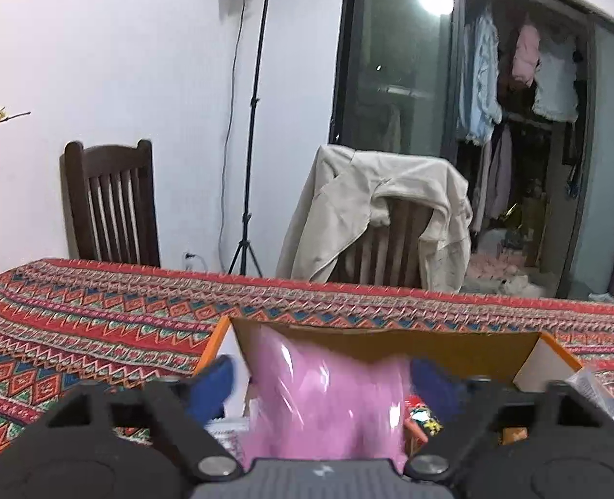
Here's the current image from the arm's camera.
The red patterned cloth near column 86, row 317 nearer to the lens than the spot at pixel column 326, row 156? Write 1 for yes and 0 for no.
1
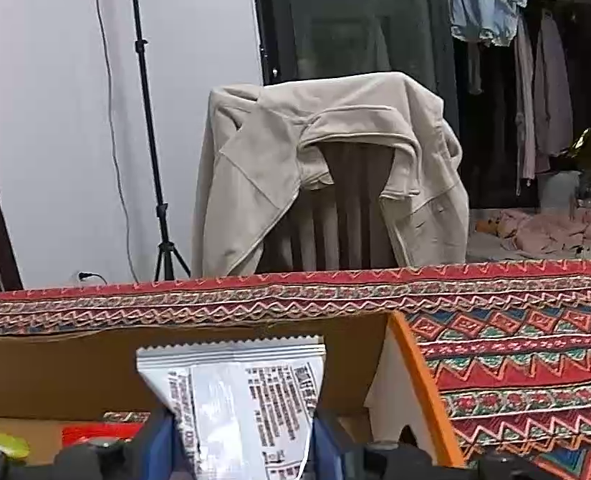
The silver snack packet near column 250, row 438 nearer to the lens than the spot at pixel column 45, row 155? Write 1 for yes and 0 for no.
1
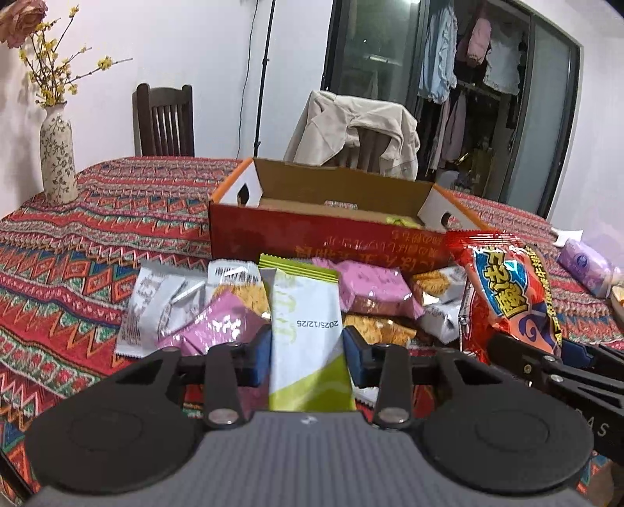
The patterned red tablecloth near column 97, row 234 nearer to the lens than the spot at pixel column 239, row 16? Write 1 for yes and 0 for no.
1
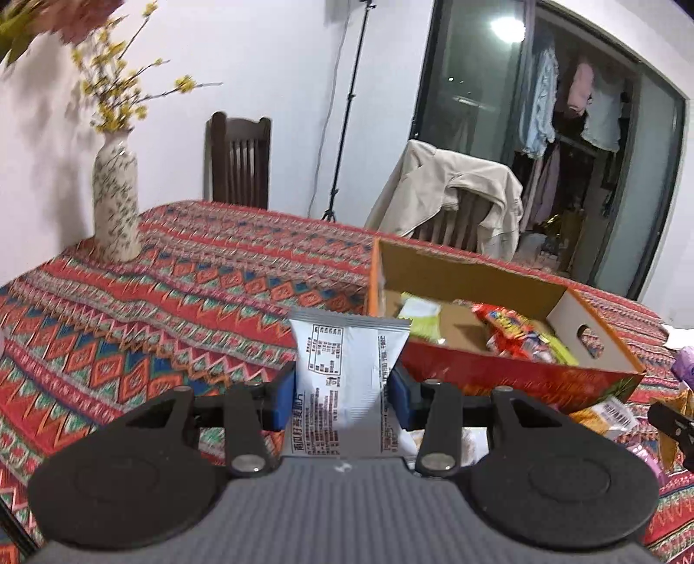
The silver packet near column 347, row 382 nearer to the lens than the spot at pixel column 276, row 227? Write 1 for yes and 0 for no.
1
